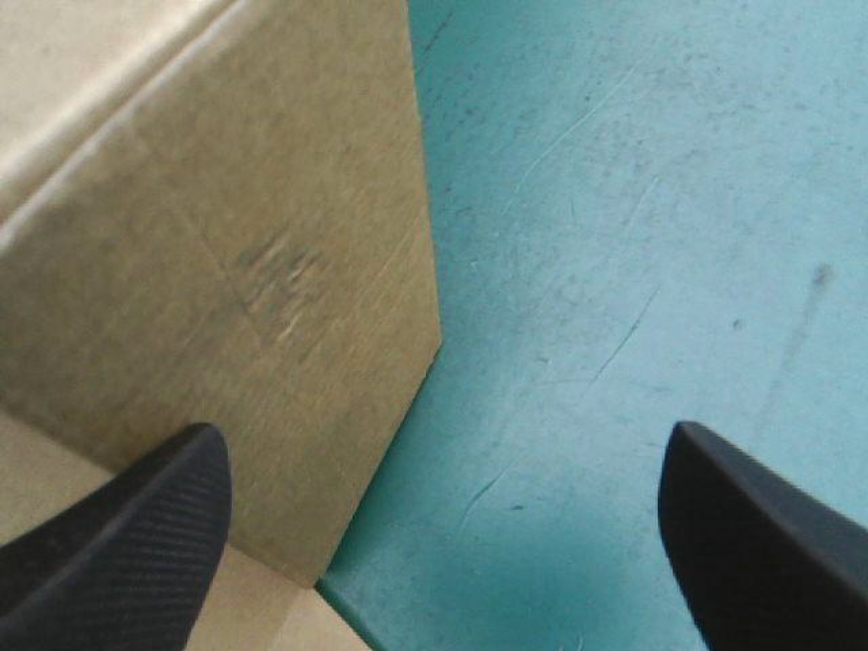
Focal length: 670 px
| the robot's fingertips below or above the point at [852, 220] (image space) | Below. |
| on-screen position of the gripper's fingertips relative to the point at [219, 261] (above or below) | Below. |
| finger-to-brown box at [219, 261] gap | 2 inches. |
